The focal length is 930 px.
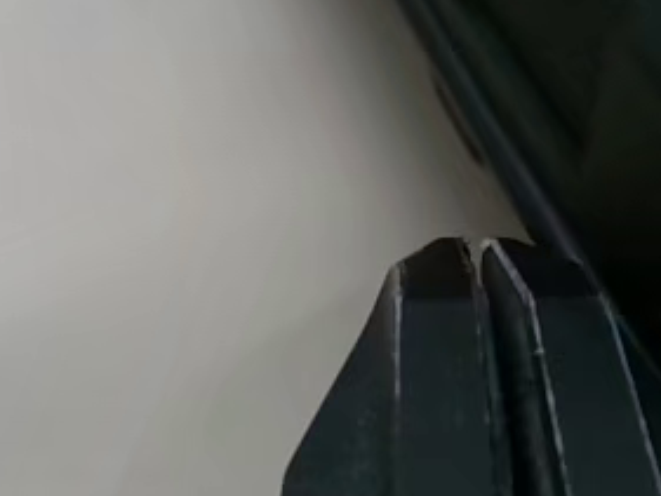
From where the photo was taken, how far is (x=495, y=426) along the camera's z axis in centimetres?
6.2

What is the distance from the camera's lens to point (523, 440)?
0.063 m

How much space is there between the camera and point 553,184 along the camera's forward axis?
9.0 centimetres

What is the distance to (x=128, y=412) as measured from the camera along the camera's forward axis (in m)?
0.115

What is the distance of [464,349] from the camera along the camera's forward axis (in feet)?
0.220

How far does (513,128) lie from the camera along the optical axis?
9.6 centimetres

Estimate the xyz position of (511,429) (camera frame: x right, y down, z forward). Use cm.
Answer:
(1.3, 1.3, 6.5)

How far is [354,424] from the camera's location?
0.064 m

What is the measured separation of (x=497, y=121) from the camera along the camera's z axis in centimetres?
10.0

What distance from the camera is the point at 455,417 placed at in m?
0.062

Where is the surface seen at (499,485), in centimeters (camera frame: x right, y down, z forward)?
(1.1, 1.5, 5.8)
